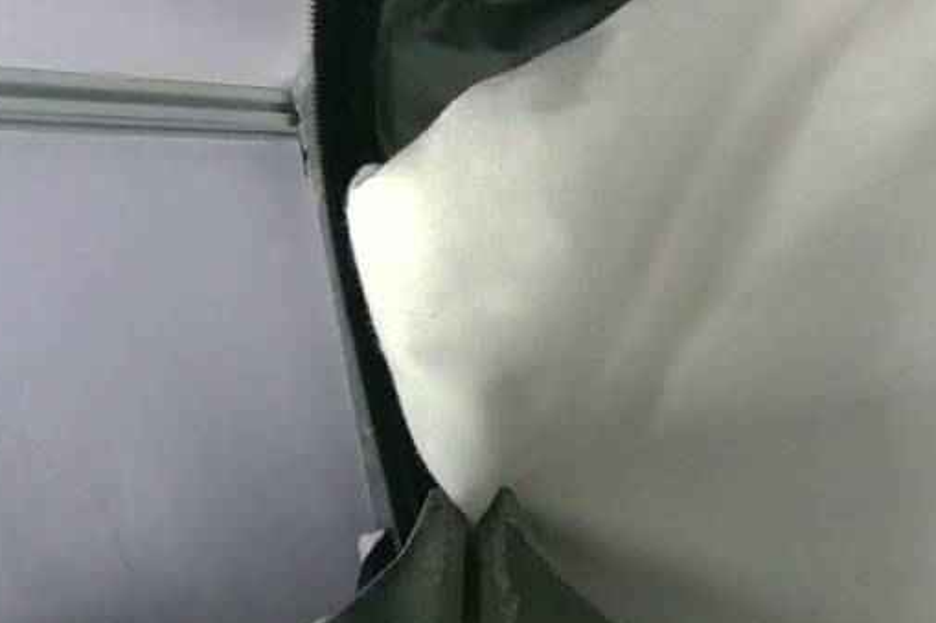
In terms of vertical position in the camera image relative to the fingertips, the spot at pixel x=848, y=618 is further down.
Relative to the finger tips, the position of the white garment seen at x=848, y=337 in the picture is higher.
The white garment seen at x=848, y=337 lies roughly 8.5cm from the fingertips.
